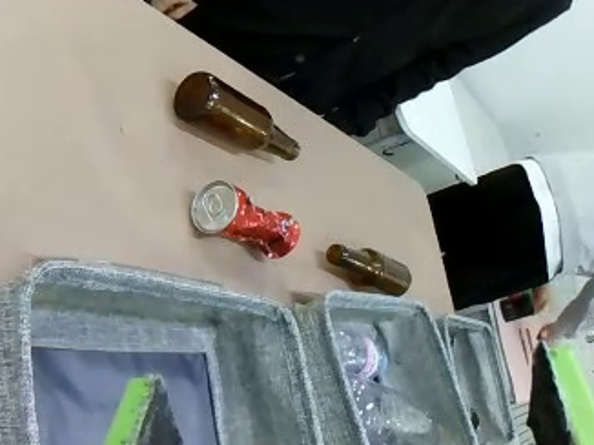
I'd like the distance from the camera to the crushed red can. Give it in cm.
60.8
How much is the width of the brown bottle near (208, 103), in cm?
5.0
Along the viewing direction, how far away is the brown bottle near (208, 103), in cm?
64.2
